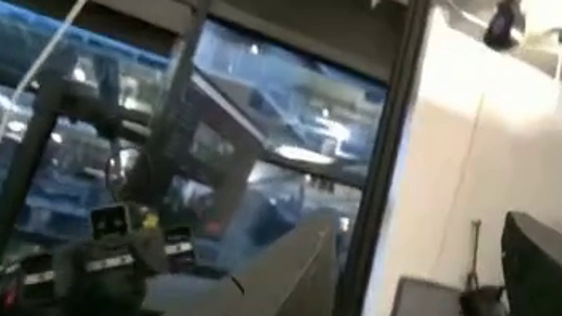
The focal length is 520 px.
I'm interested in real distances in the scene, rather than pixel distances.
the spot at 561,16 to the spot at 336,131 dist: 173 cm.
the spot at 296,51–the spot at 388,3 distance: 80 cm.
more distant of the spot at 561,16 / the spot at 336,131: The spot at 336,131.
measured depth of the spot at 296,51: 366 cm.
